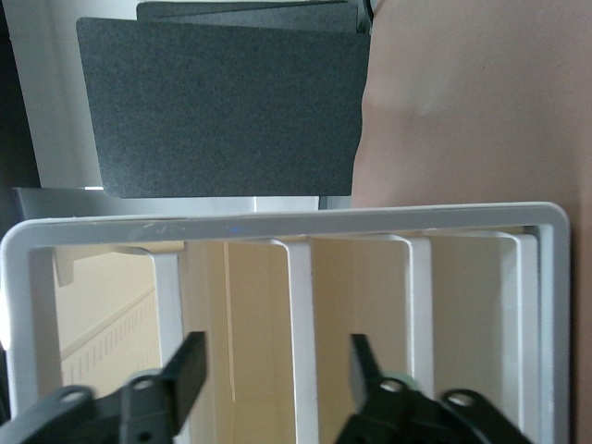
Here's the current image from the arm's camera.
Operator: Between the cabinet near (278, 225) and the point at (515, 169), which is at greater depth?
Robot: the point at (515, 169)
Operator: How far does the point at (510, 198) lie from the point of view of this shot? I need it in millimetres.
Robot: about 254 mm
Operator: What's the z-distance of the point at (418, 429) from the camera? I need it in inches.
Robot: about 4.1 in
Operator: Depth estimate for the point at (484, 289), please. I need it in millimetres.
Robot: about 230 mm
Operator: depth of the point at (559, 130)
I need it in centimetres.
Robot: about 21.2 cm
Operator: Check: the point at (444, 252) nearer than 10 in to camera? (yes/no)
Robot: yes
